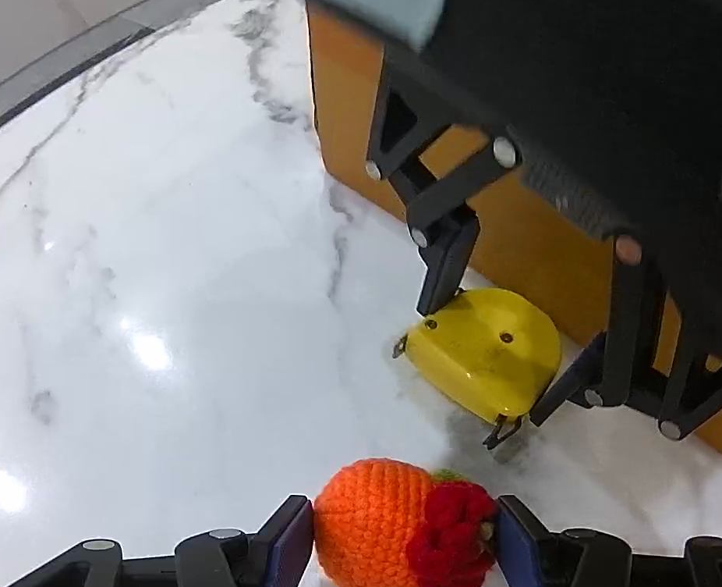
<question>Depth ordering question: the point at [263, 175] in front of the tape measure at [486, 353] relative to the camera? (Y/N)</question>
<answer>N.</answer>
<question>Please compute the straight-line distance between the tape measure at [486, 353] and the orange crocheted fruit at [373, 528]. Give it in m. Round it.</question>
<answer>0.11 m.</answer>
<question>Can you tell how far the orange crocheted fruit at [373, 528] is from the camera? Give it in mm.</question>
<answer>127 mm.</answer>
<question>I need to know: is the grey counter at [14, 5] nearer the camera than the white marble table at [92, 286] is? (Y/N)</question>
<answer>N.</answer>
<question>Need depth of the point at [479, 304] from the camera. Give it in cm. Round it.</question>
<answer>23 cm.</answer>
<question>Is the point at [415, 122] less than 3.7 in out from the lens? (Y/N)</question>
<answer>N.</answer>
